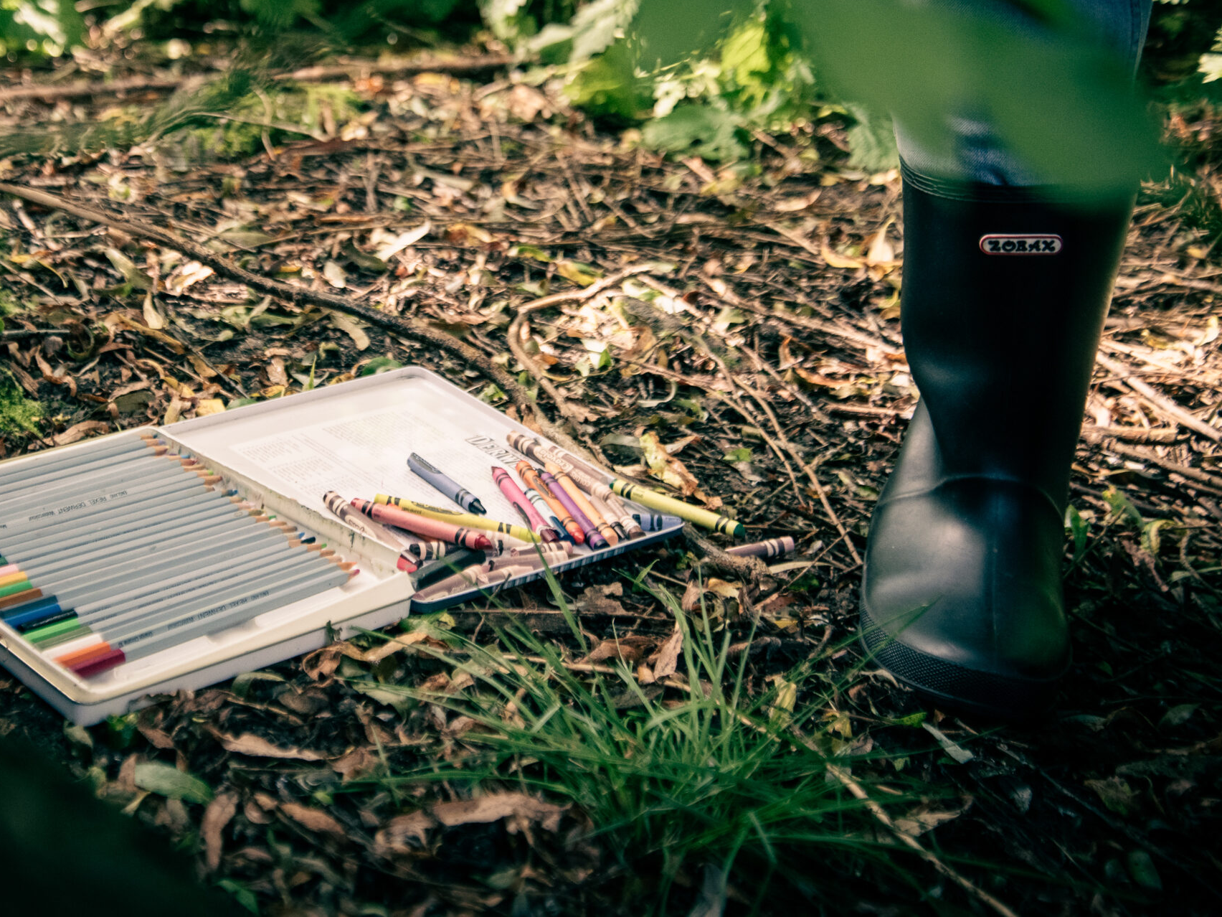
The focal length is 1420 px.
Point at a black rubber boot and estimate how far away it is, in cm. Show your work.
Position in the image: (988, 442)
Opposite edges: (960, 707), (1015, 189)
Size in pixels = √((1015 − 960)² + (707 − 189)²) = 521 px
True size ≈ 26.3 cm
Distance = focal length × true size ÷ size in pixels = 1420 × 26.3 ÷ 521 = 71.7 cm
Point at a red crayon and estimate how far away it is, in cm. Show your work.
Position in the image: (432, 528)
Opposite edges: (349, 503), (505, 547)
Size in pixels = √((505 − 349)² + (547 − 503)²) = 162 px
True size ≈ 8.8 cm
Distance = focal length × true size ÷ size in pixels = 1420 × 8.8 ÷ 162 = 77.1 cm
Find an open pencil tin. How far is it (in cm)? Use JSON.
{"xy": [283, 486], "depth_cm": 80.8}
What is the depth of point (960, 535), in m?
0.717
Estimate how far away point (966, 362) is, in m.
0.728
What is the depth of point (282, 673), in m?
0.678
